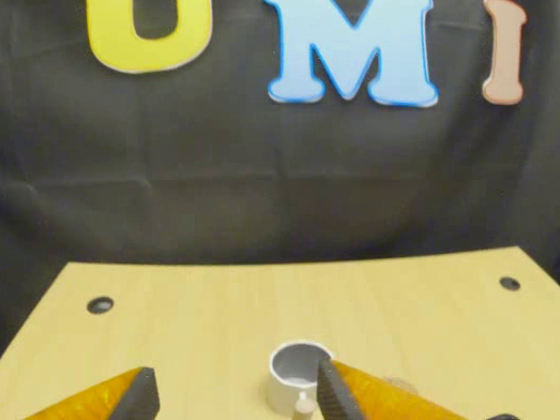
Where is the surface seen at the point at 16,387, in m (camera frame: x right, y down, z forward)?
(-0.410, 0.336, 0.351)

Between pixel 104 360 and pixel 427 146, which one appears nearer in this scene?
pixel 104 360

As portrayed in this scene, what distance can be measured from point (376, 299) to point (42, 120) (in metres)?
0.84

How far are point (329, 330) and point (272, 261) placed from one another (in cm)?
26.2

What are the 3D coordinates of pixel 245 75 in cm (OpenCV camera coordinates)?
(-5.8, -29.0, 59.7)

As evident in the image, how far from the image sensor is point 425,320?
579 millimetres

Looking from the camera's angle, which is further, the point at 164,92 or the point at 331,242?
the point at 331,242

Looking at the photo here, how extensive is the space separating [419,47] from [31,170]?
2.989ft

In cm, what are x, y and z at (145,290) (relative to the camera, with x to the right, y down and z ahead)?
(-28.0, 19.6, 65.6)

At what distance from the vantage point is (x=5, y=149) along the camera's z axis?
58.8cm

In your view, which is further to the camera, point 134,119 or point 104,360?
point 134,119

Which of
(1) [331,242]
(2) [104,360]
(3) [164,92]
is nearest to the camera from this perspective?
(2) [104,360]

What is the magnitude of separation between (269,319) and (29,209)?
24.84 inches

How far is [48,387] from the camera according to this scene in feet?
1.24

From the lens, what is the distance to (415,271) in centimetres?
73.6

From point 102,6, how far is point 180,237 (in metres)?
0.61

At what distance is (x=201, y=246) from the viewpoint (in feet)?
2.49

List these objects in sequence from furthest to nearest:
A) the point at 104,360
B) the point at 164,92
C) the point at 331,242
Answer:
the point at 331,242
the point at 164,92
the point at 104,360

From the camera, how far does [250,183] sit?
69.7 centimetres

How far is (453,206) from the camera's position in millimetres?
782

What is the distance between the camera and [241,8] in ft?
1.75

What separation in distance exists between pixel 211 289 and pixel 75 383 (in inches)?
13.71

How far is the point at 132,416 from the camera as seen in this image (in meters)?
0.09
